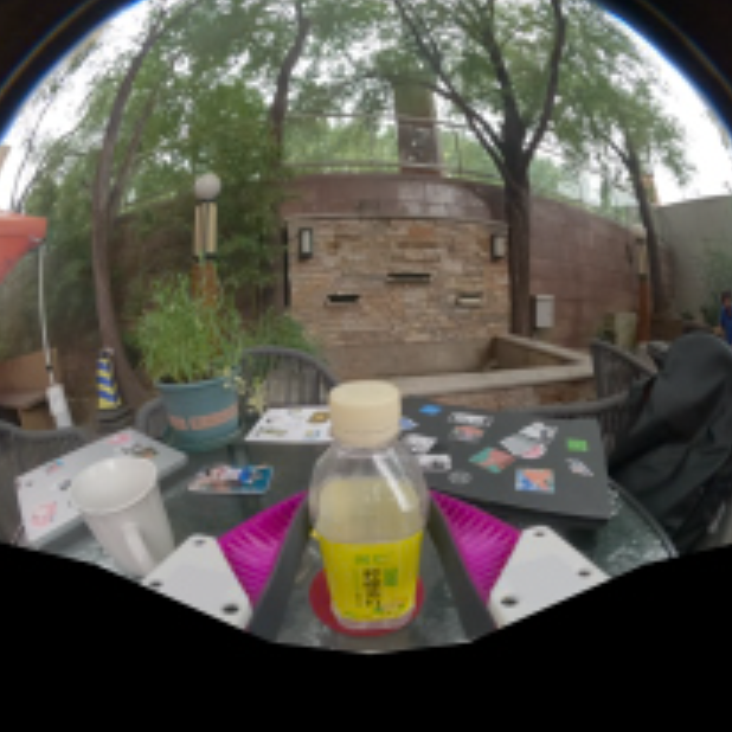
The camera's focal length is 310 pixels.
Along the viewing direction, how far away is point <271, 275>?
=> 2.94 meters.
Along the viewing direction, how far away is point <243, 161>?
=> 2.33 meters.
Along the viewing direction, how far away is point <378, 367>?
=> 3.47 meters.
Along the viewing direction, how far away is point <261, 179>?
=> 2.47 meters.
